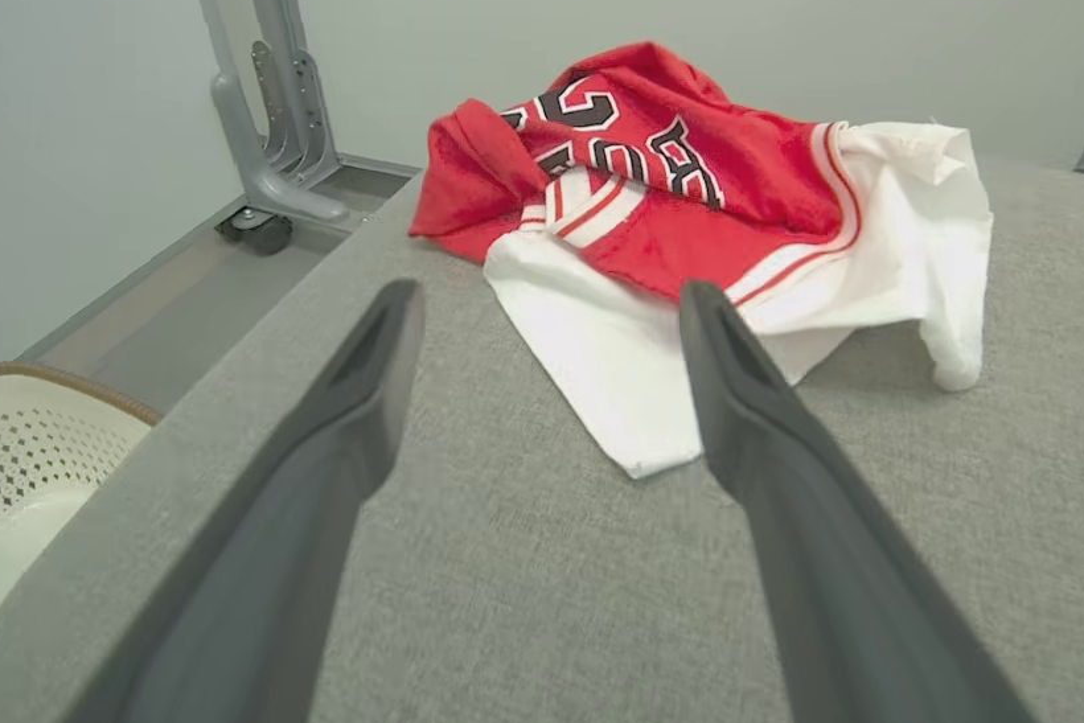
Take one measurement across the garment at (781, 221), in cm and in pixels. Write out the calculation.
Actual span ~ 20.3 cm
Opposite edges: (498, 299), (975, 168)
Span in the image = sqrt((975 - 498)**2 + (299 - 168)**2) = 495 px
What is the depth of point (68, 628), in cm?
20.6
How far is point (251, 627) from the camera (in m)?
0.058
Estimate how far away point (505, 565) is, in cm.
20.4
